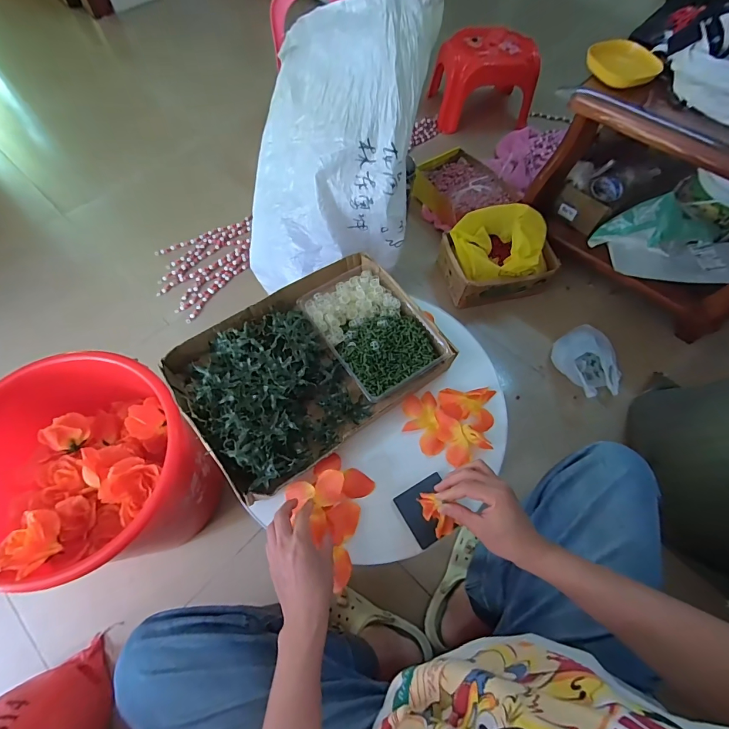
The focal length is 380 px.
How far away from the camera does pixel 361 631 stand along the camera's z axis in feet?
2.194

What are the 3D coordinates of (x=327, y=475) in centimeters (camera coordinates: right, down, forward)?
(-5.3, 15.9, 54.6)

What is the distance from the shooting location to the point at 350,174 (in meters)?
0.805

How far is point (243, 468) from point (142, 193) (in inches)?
46.11

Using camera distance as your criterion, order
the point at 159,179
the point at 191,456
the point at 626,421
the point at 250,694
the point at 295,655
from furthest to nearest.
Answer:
the point at 159,179, the point at 626,421, the point at 191,456, the point at 250,694, the point at 295,655

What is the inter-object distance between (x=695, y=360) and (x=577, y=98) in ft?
2.455

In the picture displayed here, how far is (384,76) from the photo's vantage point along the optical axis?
69.3cm

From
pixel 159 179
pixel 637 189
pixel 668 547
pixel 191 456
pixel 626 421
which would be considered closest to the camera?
pixel 191 456

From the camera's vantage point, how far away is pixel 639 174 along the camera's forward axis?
1.117 metres

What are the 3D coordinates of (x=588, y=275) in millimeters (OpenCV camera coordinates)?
(672, -267, 1143)

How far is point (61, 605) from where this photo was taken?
2.541 feet

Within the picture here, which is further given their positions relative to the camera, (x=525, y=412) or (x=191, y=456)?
(x=525, y=412)

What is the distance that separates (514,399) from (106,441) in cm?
92.6

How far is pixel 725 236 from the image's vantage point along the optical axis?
1.036 meters

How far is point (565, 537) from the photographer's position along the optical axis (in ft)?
1.699

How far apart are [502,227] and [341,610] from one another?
1.036 meters

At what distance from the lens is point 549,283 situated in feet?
3.538

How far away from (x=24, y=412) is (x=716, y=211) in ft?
5.163

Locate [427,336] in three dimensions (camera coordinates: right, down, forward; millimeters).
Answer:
(108, -49, 654)

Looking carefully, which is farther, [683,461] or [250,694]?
[683,461]

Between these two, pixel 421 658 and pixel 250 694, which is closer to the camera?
pixel 250 694

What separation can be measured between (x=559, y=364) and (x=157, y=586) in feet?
3.570

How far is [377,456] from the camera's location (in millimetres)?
598
